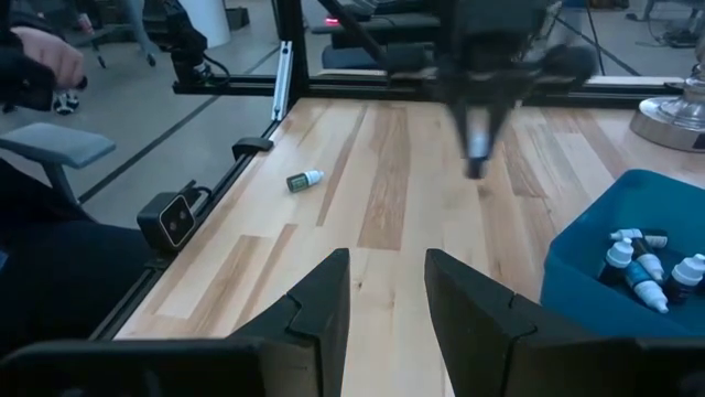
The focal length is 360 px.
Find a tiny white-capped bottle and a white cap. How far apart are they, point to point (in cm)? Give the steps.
Tiny white-capped bottle: at (644, 257), depth ≈ 32.6 cm
White cap: at (620, 253), depth ≈ 30.6 cm
Difference in the image plane ≈ 3.8 cm
Depth difference = 32.6 - 30.6 = 2.0 cm
Straight-line distance = √(difference in the image plane² + depth difference²) = √(3.8² + 2.0²) = 4.3 cm
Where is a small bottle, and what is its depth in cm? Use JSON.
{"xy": [644, 287], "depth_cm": 30.3}
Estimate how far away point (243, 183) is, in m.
0.484
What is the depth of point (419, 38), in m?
1.045
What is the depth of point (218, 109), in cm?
278.6
